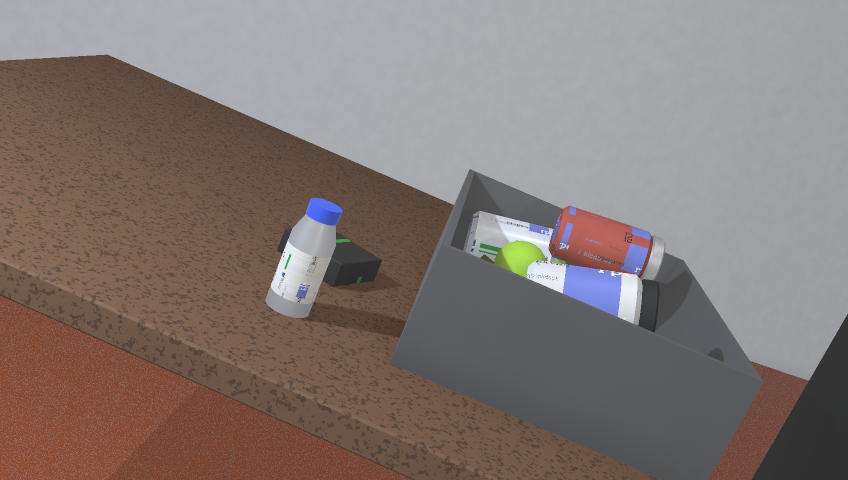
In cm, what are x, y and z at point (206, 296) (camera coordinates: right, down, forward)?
(-18.9, 4.9, 77.6)

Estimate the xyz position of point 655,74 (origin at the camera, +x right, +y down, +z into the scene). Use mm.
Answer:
(1160, -829, 4475)

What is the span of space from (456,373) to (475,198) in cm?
40.1

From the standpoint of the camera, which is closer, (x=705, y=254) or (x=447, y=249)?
(x=447, y=249)

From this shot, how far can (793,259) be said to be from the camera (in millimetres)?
4962

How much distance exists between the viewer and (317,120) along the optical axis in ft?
14.093

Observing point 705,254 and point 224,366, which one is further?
point 705,254

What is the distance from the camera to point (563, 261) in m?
1.066

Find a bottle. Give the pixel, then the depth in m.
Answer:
(305, 260), 0.789 m

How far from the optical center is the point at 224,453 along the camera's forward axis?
7.380 ft

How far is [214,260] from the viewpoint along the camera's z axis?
0.858m

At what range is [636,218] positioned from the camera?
4.730m

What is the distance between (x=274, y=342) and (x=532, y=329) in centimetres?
22.1

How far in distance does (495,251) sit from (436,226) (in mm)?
256

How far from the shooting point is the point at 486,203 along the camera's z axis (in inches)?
45.40

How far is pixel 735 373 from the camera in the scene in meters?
0.765

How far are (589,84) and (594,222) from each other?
356.2 centimetres

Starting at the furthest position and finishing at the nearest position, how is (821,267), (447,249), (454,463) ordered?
(821,267), (447,249), (454,463)
